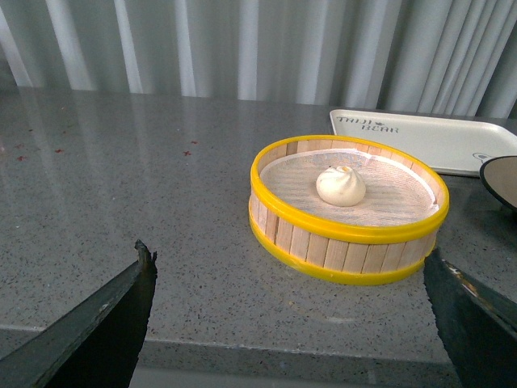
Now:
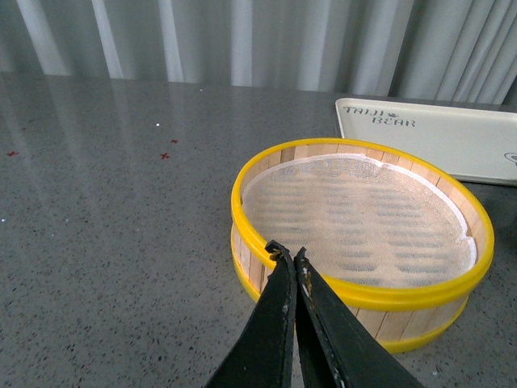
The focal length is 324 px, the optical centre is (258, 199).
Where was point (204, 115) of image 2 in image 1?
[217, 123]
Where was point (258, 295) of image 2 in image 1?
[272, 244]
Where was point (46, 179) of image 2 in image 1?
[91, 170]
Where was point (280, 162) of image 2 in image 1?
[286, 154]
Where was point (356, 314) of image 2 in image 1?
[347, 247]
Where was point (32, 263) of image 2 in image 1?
[93, 227]
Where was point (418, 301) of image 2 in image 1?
[391, 236]
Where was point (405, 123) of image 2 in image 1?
[390, 130]
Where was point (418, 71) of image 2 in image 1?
[401, 87]
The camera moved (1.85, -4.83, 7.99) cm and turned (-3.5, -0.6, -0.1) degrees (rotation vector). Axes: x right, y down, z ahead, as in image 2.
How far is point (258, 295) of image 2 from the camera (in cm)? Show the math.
In image 1: (272, 244)
Lens distortion: small
With the camera's turn undone = (272, 244) rotated by (3.5, 0.6, 0.1) degrees = (275, 224)
Shift in y = 224 - 295 = -71 px
Pixels from centre = 224 - 199 = 25 px
Depth = (focal length × move down - pixels from centre × move ahead) / shift = (324 × (-4.83) - 25 × 7.99) / (-71) = (-1564.92 - 199.75) / (-71) = -1764.67 / (-71) = 24.9 cm
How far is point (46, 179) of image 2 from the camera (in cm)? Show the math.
In image 1: (91, 170)
Lens distortion: small
With the camera's turn undone = (91, 170) rotated by (3.5, 0.6, 0.1) degrees = (94, 150)
Shift in x = 94 - 46 = 48 px
Pixels from centre = 94 - 258 = -164 px
Depth = (focal length × move right - pixels from centre × move ahead) / shift = (324 × 1.85 - (-164) × 7.99) / 48 = (599.4 - (-1310.36)) / 48 = 1909.76 / 48 = 39.8 cm
